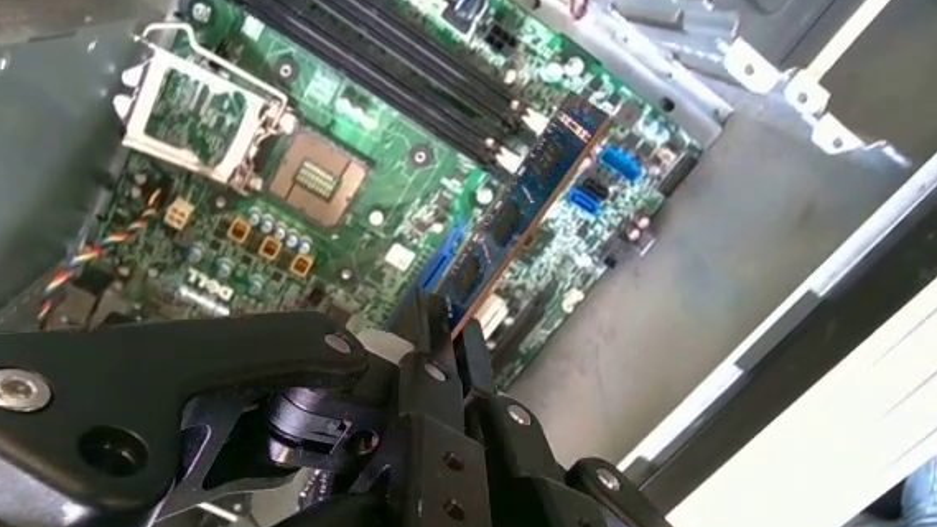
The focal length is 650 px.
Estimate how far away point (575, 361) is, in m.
0.349
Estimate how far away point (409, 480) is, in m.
0.084
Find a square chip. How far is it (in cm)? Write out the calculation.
Location: (318, 178)
Endpoints: (283, 157), (351, 200)
Size in the image = √((351 − 283)² + (200 − 157)²) = 80 px
Actual size ≈ 4.0 cm
Distance from the camera = focal length × actual size ÷ size in the image = 650 × 4.0 ÷ 80 = 32.5 cm
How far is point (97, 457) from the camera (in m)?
0.071
